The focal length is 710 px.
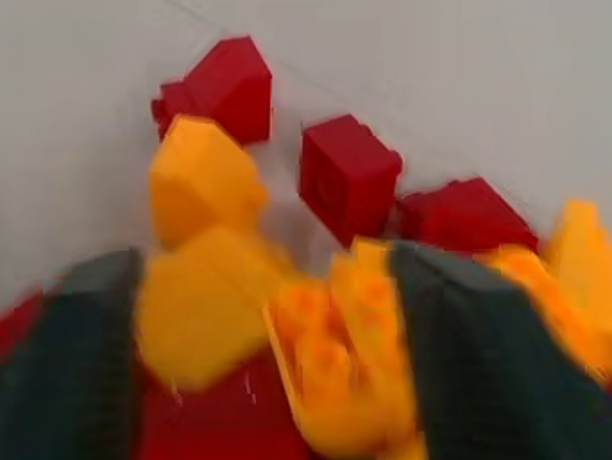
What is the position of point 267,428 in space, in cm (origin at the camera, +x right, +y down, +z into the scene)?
(-0.8, 4.1, 14.6)

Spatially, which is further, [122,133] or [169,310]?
[122,133]

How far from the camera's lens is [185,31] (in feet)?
1.047

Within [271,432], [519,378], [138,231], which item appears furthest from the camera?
[138,231]

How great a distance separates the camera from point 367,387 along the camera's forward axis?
0.145 meters

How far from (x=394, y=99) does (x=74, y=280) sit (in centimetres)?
22.2

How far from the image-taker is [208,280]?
0.179 metres

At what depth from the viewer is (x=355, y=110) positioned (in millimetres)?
281

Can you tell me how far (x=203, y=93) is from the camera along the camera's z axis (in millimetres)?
245

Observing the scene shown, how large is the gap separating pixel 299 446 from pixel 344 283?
1.59 inches

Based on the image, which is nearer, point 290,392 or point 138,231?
point 290,392

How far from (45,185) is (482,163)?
156mm

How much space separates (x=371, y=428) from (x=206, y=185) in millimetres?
92

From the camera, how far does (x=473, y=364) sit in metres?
0.073

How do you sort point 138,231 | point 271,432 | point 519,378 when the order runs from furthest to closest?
point 138,231 > point 271,432 > point 519,378

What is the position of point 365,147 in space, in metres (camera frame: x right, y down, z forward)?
(0.018, -0.026, 0.221)

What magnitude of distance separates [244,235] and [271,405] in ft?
0.188

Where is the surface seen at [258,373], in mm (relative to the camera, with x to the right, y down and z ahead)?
(-11, 32, 157)

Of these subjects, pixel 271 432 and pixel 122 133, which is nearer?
pixel 271 432

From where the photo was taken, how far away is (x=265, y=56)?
1.006 feet

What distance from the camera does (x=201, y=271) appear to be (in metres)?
0.182

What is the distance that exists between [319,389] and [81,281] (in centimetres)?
7.5

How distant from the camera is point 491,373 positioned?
0.229ft
